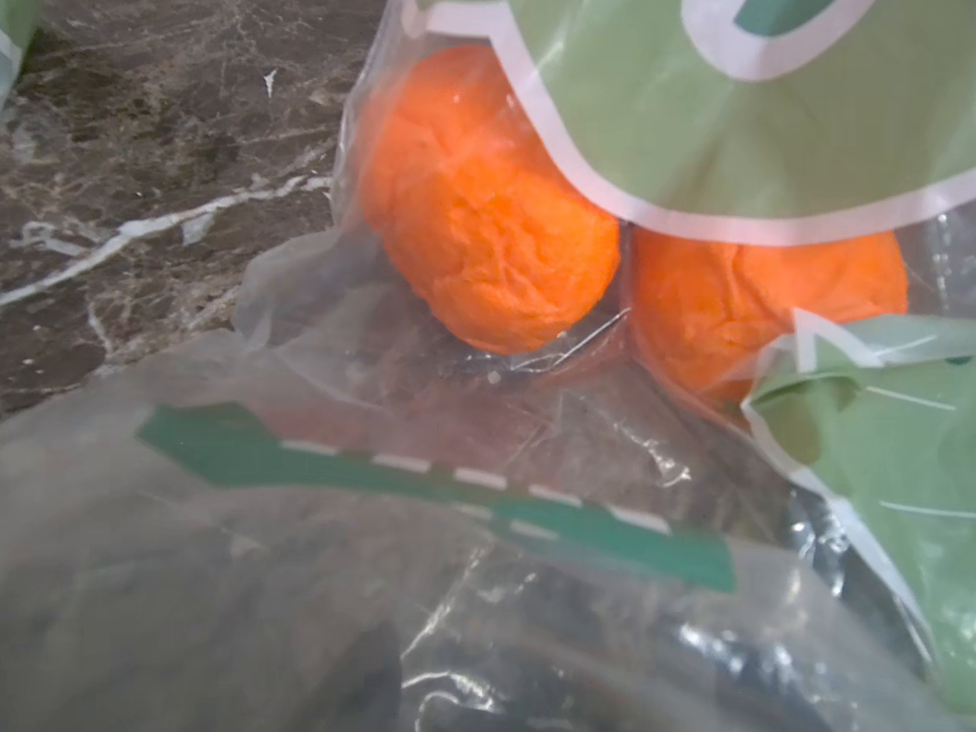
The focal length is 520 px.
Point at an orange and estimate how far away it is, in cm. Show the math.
Location: (502, 245)
Opposite edges: (395, 266), (547, 154)
Size in the image = √((547 - 395)² + (266 - 154)²) = 189 px
Actual size ≈ 4.3 cm
Distance from the camera = focal length · actual size / size in the image = 520 · 4.3 / 189 = 11.8 cm
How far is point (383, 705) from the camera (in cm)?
7.8
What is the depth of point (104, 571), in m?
0.115
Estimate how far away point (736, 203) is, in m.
0.110
